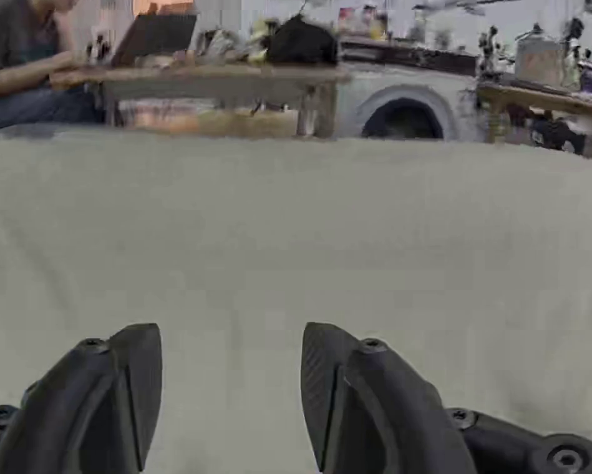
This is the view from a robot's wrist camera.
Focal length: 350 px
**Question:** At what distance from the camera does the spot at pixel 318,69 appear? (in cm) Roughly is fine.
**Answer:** approx. 107 cm

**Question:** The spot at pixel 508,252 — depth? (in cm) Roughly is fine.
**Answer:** approx. 45 cm

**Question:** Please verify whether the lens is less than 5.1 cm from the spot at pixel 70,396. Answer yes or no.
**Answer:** no

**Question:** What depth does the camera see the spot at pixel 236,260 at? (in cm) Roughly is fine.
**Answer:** approx. 40 cm

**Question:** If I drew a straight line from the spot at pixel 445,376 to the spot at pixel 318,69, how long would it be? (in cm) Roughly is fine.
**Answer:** approx. 103 cm

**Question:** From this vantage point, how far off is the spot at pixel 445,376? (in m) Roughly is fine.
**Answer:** approx. 0.28 m

